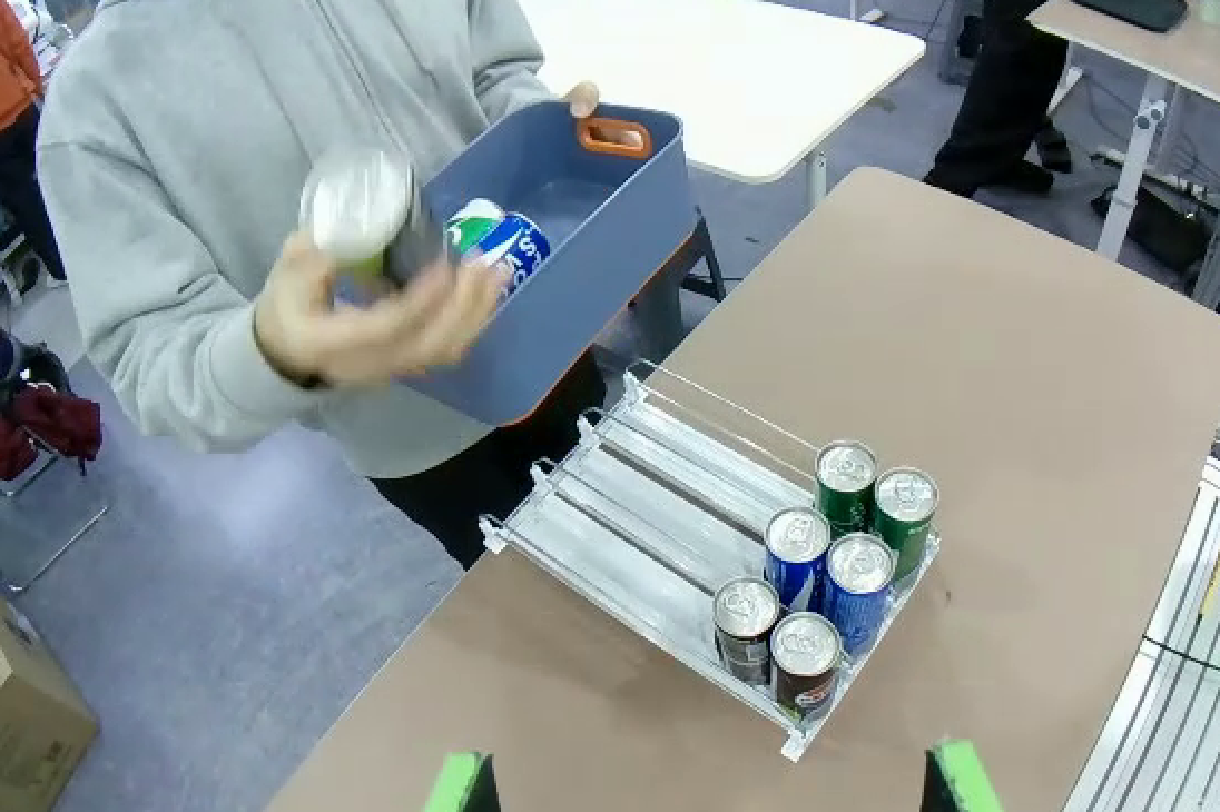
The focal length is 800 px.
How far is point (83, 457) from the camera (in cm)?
191.1
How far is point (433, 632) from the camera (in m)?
0.750
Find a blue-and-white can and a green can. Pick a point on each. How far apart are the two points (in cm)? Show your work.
Blue-and-white can: at (519, 245), depth ≈ 58.9 cm
Green can: at (904, 494), depth ≈ 62.7 cm
Difference in the image plane ≈ 36.0 cm
Depth difference = 62.7 - 58.9 = 3.8 cm
Straight-line distance = √(difference in the image plane² + depth difference²) = √(36.0² + 3.8²) = 36.2 cm
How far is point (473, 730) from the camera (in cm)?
69.4
